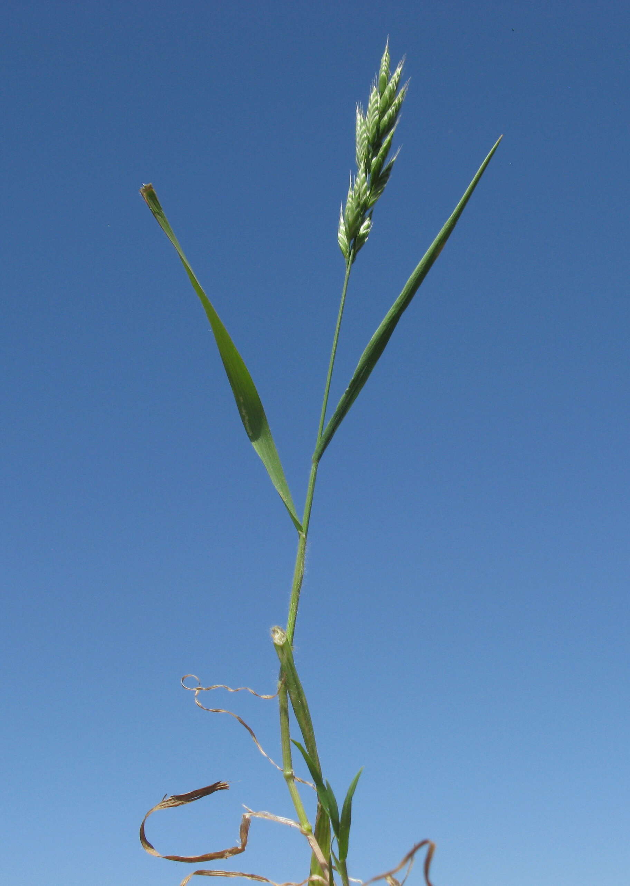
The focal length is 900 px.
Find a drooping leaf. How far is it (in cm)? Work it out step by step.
Pixel: (233, 370)
Edge pixels: (148, 184), (299, 530)
Size in the image = sqrt((299 - 148)^2 + (530 - 184)^2) = 378 px
Real size: about 8.9 cm
Depth = focal length * real size / size in the image = 900 * 8.9 / 378 = 21.2 cm
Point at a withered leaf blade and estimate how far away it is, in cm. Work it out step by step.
Pixel: (183, 802)
Edge pixels: (142, 821), (248, 831)
Size in the image = sqrt((248 - 142)^2 + (831 - 821)^2) = 106 px
Real size: about 2.3 cm
Depth = focal length * real size / size in the image = 900 * 2.3 / 106 = 19.5 cm
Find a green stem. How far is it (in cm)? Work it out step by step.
Pixel: (300, 576)
Edge pixels: (300, 824), (353, 253)
Size in the image = sqrt((353 - 300)^2 + (824 - 253)^2) = 573 px
Real size: about 11.4 cm
Depth = focal length * real size / size in the image = 900 * 11.4 / 573 = 17.9 cm
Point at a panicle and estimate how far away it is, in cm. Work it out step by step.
Pixel: (370, 156)
Edge pixels: (347, 260), (388, 39)
Size in the image = sqrt((388 - 347)^2 + (260 - 39)^2) = 225 px
Real size: about 5.4 cm
Depth = focal length * real size / size in the image = 900 * 5.4 / 225 = 21.6 cm
